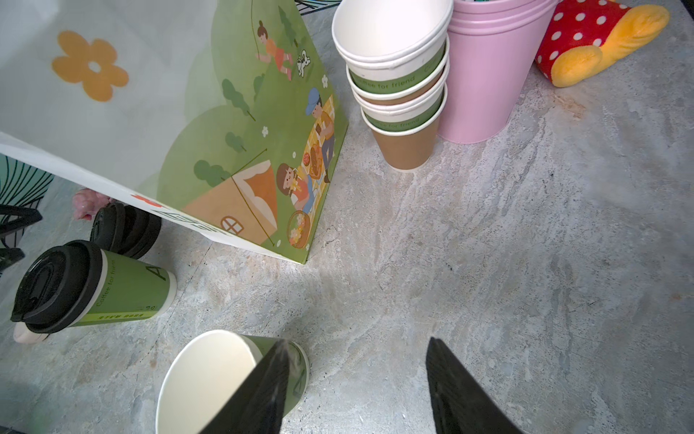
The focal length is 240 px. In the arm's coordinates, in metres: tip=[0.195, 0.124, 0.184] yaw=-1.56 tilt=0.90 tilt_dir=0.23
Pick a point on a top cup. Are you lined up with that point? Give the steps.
Top cup: at (389, 35)
Spot straight below the gripper: (399, 335)
Error right in the picture ~ 0.021 m (measured parallel to the ground, though from here the point appears left of the landing spot)
Error up in the picture ~ 0.187 m
Picture right, in the arm's axes = (cos(yaw), sin(yaw)) = (cos(-1.56), sin(-1.56)) = (0.011, -1.000)
Picture up, in the arm's axes = (-sin(yaw), cos(yaw)) = (1.000, 0.011)
Move = error right * picture right + error up * picture up = 0.021 * (0.011, -1.000) + 0.187 * (1.000, 0.011) = (0.187, -0.019) m
Target = tip + move = (0.195, 0.124) + (0.187, -0.019) = (0.382, 0.105) m
Distance to move = sqrt(0.187**2 + (-0.019)**2) = 0.188 m
Lined up (within 0.02 m)? 0.188 >= 0.02, so no
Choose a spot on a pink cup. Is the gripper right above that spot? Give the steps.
Pink cup: at (497, 30)
Spot straight below the gripper: (399, 335)
Error right in the picture ~ 0.103 m
Error up in the picture ~ 0.207 m
Picture right, in the arm's axes = (cos(yaw), sin(yaw)) = (cos(-1.56), sin(-1.56)) = (0.011, -1.000)
Picture up, in the arm's axes = (-sin(yaw), cos(yaw)) = (1.000, 0.011)
Move = error right * picture right + error up * picture up = 0.103 * (0.011, -1.000) + 0.207 * (1.000, 0.011) = (0.208, -0.101) m
Target = tip + move = (0.195, 0.124) + (0.208, -0.101) = (0.403, 0.023) m
Distance to move = sqrt(0.208**2 + (-0.101)**2) = 0.231 m
Lined up (within 0.02 m)? 0.231 >= 0.02, so no
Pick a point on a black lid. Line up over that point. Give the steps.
Black lid: at (71, 291)
Spot straight below the gripper: (399, 335)
Error right in the picture ~ -0.310 m
Error up in the picture ~ 0.038 m
Picture right, in the arm's axes = (cos(yaw), sin(yaw)) = (cos(-1.56), sin(-1.56)) = (0.011, -1.000)
Picture up, in the arm's axes = (-sin(yaw), cos(yaw)) = (1.000, 0.011)
Move = error right * picture right + error up * picture up = -0.310 * (0.011, -1.000) + 0.038 * (1.000, 0.011) = (0.035, 0.310) m
Target = tip + move = (0.195, 0.124) + (0.035, 0.310) = (0.230, 0.434) m
Distance to move = sqrt(0.035**2 + 0.310**2) = 0.312 m
Lined up to begin with (within 0.02 m)? 0.312 >= 0.02, so no
